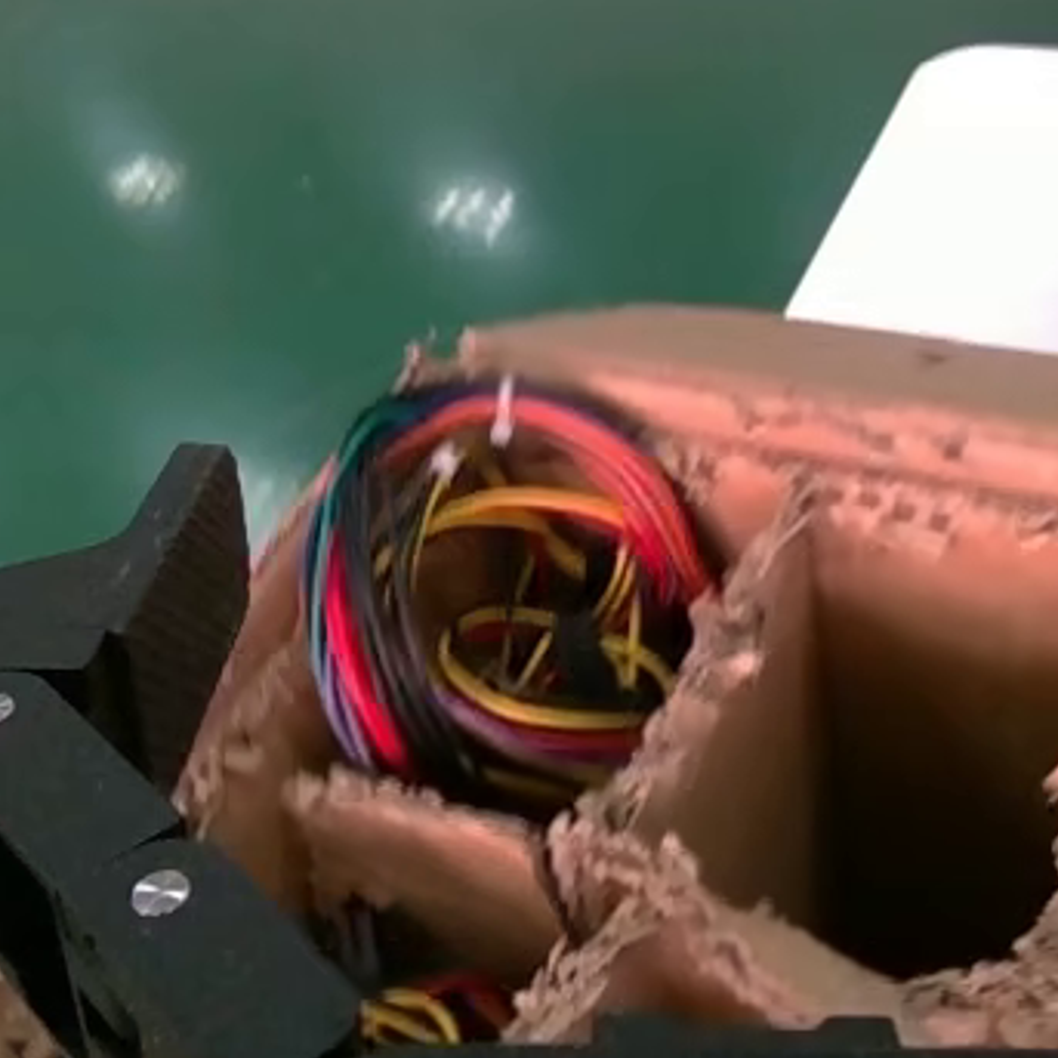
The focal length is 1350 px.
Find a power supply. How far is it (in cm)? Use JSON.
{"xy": [495, 593], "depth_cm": 32.4}
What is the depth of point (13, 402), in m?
2.006
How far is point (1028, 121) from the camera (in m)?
0.834
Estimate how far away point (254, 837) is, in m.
0.275
